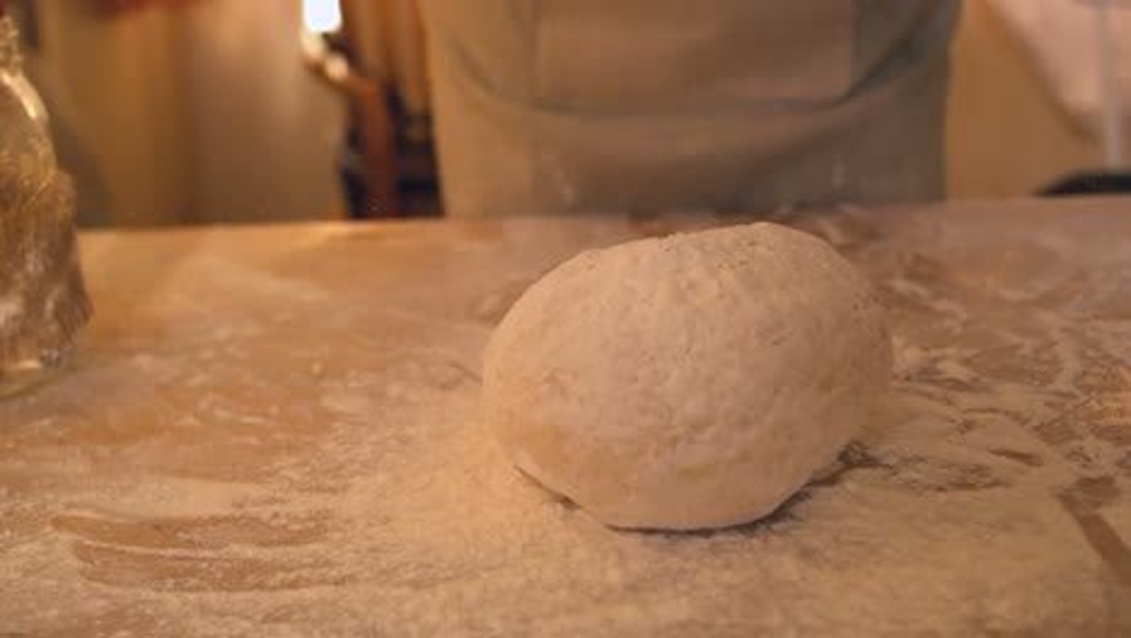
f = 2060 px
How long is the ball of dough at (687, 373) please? 7.1 in.
